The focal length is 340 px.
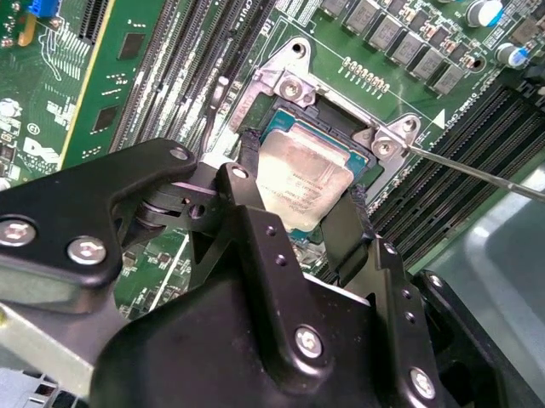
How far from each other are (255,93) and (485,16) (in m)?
0.08

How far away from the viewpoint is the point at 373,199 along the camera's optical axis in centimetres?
16.0

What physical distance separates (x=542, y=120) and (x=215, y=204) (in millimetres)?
135

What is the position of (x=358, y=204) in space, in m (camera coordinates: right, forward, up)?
(0.037, 0.142, -0.001)

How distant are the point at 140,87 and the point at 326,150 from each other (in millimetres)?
79

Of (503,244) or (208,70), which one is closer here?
(208,70)

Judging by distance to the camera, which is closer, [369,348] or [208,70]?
[369,348]

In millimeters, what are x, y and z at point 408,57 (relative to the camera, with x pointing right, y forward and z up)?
(50, 123, 53)

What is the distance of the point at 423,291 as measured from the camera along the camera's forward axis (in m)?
0.11

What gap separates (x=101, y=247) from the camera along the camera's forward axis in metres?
0.06

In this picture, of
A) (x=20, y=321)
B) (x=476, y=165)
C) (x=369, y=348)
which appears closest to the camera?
(x=20, y=321)

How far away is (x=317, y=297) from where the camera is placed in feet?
0.28

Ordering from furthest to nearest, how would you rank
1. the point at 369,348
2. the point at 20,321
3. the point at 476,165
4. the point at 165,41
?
1. the point at 476,165
2. the point at 165,41
3. the point at 369,348
4. the point at 20,321

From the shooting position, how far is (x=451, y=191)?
15.8 cm

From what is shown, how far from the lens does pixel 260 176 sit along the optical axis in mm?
145

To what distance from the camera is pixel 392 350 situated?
0.236 feet

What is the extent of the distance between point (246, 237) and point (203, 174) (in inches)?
1.49

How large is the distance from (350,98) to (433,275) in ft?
0.25

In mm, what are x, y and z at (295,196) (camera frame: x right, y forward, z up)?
(11, 150, 2)

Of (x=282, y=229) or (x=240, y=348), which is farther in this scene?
(x=282, y=229)

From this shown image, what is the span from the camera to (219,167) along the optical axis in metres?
0.12

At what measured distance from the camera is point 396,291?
0.301 feet

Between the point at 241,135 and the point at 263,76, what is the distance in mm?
24
